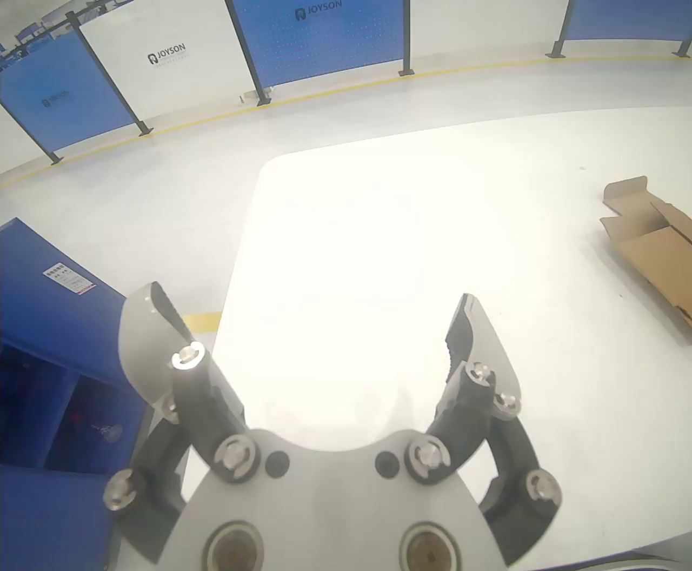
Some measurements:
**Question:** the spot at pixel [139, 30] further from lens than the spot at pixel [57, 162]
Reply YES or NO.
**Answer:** NO

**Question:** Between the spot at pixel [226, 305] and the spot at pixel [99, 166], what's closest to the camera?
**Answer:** the spot at pixel [226, 305]

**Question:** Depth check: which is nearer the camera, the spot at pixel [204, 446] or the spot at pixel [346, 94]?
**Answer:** the spot at pixel [204, 446]

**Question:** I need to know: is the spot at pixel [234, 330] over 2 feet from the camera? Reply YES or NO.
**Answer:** NO

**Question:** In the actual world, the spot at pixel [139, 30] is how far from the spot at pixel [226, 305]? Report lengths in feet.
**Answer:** about 11.4 feet

